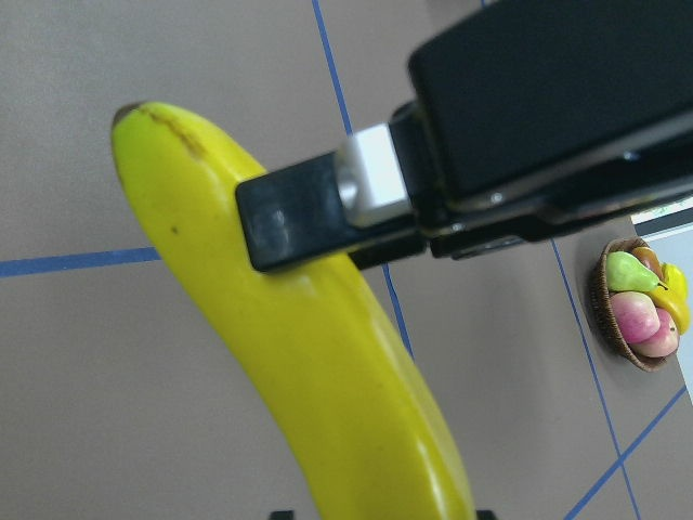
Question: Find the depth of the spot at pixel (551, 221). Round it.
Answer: 11 centimeters.

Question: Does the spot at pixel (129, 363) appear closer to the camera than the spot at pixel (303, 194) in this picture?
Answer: Nope.

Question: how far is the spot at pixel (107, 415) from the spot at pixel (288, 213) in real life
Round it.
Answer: 28 centimeters.

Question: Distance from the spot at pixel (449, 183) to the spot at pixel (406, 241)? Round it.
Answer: 5 centimeters.

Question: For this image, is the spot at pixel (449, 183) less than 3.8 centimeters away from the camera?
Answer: Nope.

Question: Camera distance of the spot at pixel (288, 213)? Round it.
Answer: 11 centimeters.

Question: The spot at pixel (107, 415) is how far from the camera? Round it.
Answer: 32 centimeters.

